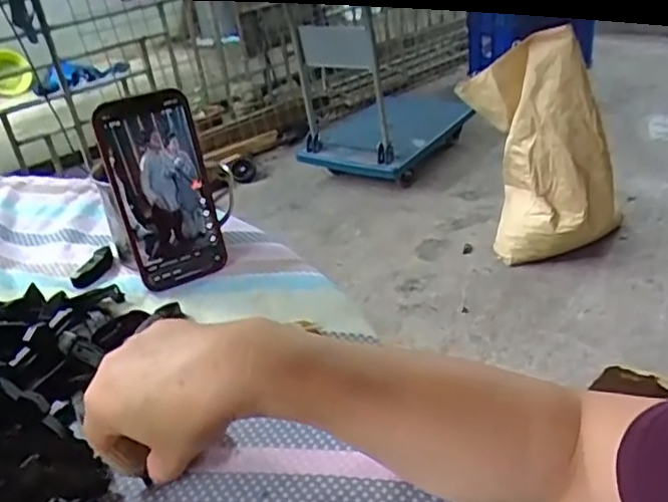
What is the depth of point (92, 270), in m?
0.549
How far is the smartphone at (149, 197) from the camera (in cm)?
50.8
